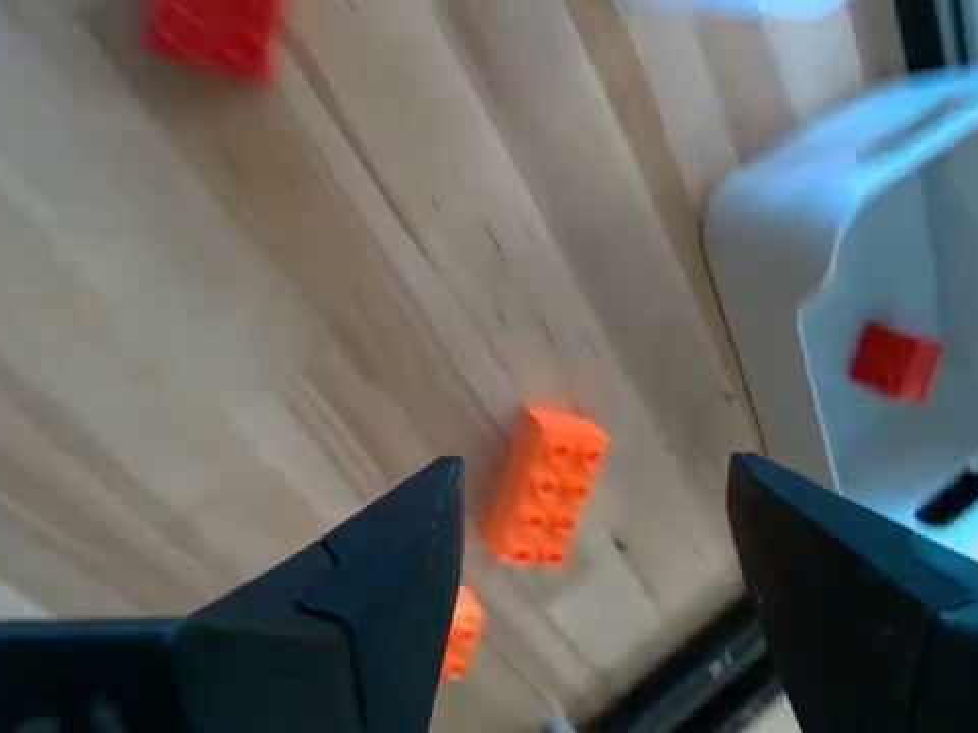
**Question:** Suppose the small orange block located at (532, 520) is moved to where the red block located at (893, 365) now sits. Which way does it go in the image, right or left?
**Answer:** right

**Question:** If the picture were gradually cropped from its right side, which of the small orange block located at (532, 520) or the red block located at (893, 365) would survive longer?
**Answer:** the small orange block

